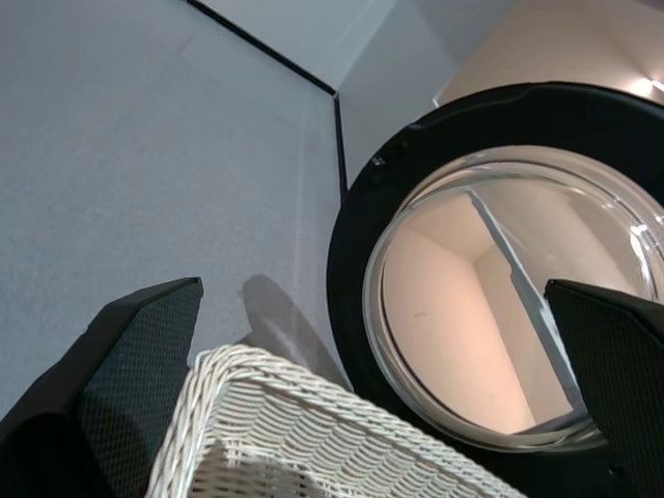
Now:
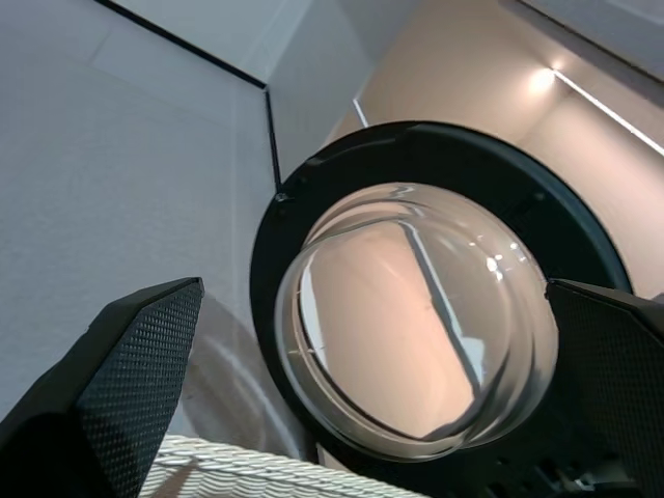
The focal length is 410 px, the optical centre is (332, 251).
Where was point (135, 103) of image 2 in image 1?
[215, 93]
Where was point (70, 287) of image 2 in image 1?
[142, 251]
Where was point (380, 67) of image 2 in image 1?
[463, 69]
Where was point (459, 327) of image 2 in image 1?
hidden
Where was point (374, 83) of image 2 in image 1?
[455, 84]
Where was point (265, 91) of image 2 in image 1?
[334, 98]
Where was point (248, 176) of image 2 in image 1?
[314, 173]
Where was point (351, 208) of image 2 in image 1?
[456, 171]
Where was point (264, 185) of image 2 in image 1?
[329, 182]
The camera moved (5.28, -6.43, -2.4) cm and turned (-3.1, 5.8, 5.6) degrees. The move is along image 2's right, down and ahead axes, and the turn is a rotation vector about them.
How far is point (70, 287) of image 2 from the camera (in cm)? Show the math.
Same point in image 1: (142, 251)
Lens distortion: small
Corrected for the turn = (142, 251) rotated by (3.1, -5.8, -5.6) degrees = (89, 250)
Shift in y = 250 - 287 = -37 px
Pixels from centre = 250 - 251 = -1 px
Depth = (focal length * move down - pixels from centre * move ahead) / shift = (410 * (-6.43) - (-1) * (-2.4)) / (-37) = (-2636.3 - 2.4) / (-37) = -2638.7 / (-37) = 71.3 cm
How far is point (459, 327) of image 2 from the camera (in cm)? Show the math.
Same point in image 1: hidden, so can't triangulate
Estimated depth: about 39.0 cm
